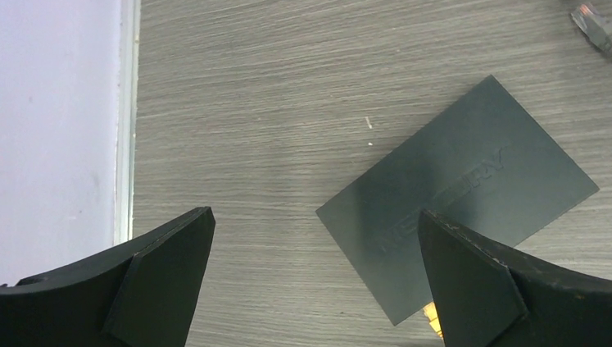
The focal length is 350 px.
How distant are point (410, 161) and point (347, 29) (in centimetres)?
13.2

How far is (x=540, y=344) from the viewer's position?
0.218 ft

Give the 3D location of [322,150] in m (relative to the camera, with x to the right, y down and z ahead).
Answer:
(0.014, -0.019, 0.300)

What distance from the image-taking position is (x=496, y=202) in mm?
228

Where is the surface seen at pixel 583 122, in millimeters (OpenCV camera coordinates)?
(192, -35, 234)

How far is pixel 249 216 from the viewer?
1.045ft

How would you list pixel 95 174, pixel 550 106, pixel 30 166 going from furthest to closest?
pixel 95 174 → pixel 30 166 → pixel 550 106

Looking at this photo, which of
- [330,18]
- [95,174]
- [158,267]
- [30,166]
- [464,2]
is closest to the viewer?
[158,267]

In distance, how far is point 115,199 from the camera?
0.395m

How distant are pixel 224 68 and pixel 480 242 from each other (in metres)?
0.299

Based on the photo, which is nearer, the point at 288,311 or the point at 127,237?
the point at 288,311

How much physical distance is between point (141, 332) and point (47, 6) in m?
0.399

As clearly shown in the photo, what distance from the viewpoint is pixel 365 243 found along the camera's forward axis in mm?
256

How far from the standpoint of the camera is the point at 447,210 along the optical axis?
239 mm

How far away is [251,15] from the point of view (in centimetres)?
33.7

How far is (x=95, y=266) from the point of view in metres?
0.086

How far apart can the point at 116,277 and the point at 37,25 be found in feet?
1.253

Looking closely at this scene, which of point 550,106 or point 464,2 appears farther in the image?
point 464,2

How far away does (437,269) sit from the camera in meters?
0.126

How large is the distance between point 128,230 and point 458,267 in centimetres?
34.5

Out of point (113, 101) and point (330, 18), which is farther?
point (113, 101)

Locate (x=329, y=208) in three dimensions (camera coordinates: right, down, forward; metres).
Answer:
(0.018, 0.027, 0.267)

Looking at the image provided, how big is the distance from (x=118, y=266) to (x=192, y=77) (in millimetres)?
301
